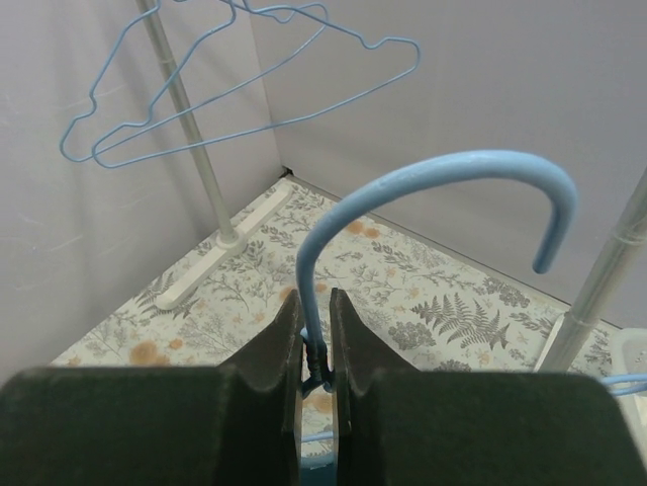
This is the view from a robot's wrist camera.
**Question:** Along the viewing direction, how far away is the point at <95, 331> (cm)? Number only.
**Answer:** 70.3

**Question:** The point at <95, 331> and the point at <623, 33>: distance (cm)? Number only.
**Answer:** 86.7

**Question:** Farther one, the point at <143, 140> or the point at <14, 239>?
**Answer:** point at <143, 140>

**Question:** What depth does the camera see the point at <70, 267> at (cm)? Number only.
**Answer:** 67.0

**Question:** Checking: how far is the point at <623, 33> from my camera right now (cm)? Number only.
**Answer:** 42.0

